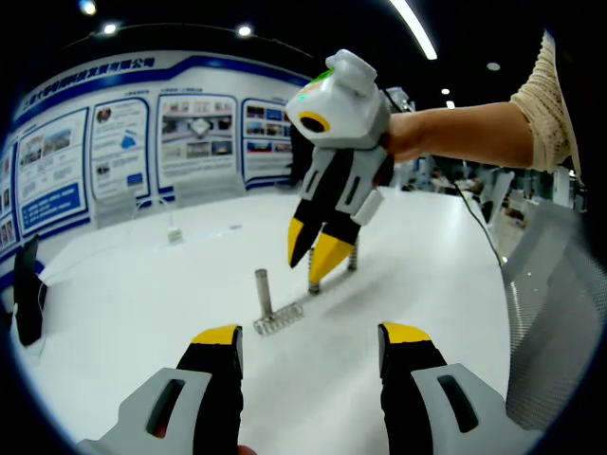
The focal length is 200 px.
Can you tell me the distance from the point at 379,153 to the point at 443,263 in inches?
10.14

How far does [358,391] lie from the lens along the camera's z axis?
110mm

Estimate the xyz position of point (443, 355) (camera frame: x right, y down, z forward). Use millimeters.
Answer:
(124, 112, 125)

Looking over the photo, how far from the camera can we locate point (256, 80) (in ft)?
6.48

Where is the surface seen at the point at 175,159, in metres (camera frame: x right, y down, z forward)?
(-1.340, -0.746, 1.645)

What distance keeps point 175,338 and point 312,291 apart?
0.555 ft

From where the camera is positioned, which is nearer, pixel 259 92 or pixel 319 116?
pixel 319 116

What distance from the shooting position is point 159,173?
1.56 meters

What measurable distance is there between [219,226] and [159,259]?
9.46 inches

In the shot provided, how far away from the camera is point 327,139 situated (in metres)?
0.17

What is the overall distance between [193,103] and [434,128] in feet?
7.65

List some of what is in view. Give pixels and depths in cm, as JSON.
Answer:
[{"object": "loose spring", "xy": [278, 320], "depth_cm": 19.0}]

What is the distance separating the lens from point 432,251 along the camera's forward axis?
1.119ft

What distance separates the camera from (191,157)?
175.7cm

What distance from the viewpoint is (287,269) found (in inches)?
11.80

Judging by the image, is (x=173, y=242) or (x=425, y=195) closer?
(x=173, y=242)

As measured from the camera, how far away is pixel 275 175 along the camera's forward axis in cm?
256.6

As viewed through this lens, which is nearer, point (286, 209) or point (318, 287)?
point (318, 287)
